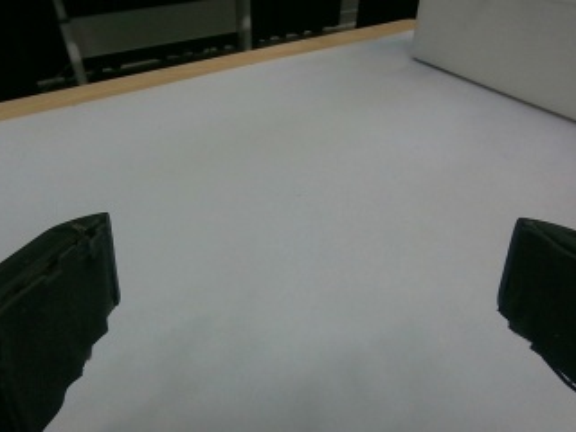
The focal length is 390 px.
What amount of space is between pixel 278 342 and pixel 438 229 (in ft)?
0.421

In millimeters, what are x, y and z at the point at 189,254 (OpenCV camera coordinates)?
(-57, 22, 223)

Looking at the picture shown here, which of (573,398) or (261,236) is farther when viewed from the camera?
(261,236)

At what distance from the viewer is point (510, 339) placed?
7.45 inches

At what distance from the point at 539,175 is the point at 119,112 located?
1.165 feet

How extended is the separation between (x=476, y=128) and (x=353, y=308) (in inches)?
9.33

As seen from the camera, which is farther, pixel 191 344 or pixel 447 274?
pixel 447 274

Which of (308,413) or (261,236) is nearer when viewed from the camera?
(308,413)

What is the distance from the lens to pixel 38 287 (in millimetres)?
64

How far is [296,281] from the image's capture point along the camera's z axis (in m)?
0.211

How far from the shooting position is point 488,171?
0.299m

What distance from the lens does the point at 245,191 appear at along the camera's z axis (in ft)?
0.882

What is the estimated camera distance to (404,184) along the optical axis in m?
0.283

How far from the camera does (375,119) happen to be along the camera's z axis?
0.358 m

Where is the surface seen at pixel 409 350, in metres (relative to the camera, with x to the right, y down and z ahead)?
(0.056, 0.062, 0.183)

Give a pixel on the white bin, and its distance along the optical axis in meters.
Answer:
[539, 54], 0.364 meters

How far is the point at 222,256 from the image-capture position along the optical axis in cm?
22.2

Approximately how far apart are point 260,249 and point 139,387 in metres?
0.097
